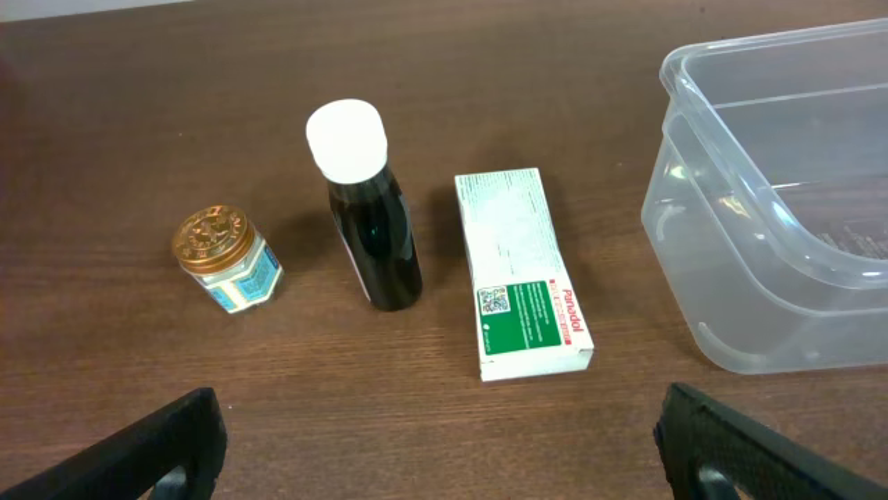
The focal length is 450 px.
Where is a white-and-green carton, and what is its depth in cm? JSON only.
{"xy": [534, 339], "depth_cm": 20.2}
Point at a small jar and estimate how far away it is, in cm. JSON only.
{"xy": [224, 254], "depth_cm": 22.3}
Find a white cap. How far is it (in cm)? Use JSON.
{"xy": [343, 127], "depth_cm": 17.5}
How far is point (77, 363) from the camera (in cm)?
24.9
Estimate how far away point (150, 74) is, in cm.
44.6
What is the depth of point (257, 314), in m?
0.258
